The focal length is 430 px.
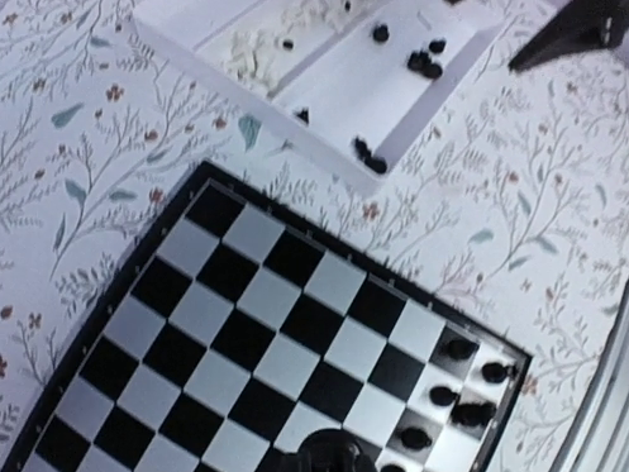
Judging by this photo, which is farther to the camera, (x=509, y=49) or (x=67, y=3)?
(x=509, y=49)

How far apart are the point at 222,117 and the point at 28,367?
0.240 m

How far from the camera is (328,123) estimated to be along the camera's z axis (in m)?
0.342

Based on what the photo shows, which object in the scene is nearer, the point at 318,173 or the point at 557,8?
the point at 318,173

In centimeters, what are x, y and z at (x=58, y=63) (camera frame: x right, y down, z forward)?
(-23.7, -16.1, 33.2)

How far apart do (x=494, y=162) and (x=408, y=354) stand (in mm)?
194

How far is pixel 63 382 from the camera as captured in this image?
233 millimetres

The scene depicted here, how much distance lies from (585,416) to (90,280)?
40.1 cm

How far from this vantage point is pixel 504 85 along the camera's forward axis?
1.300 feet

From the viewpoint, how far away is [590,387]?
0.299 metres

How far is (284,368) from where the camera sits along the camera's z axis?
0.258 metres

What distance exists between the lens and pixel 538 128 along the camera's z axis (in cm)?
38.4

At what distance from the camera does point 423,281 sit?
30.9cm

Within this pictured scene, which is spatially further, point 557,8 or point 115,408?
point 557,8

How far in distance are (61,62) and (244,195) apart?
0.233m

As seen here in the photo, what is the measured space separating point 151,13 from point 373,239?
0.284 metres

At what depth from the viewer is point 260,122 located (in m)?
0.334

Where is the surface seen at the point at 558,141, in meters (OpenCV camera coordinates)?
(0.246, -0.098, 0.383)

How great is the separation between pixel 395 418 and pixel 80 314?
0.731 ft

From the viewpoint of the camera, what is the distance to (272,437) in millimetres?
242

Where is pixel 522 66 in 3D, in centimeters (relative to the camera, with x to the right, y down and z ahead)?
(12.0, -10.0, 21.9)

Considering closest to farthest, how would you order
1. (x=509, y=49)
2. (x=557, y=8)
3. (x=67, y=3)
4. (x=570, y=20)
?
(x=570, y=20)
(x=67, y=3)
(x=509, y=49)
(x=557, y=8)

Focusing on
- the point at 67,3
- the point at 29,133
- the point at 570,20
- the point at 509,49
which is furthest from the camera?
the point at 509,49
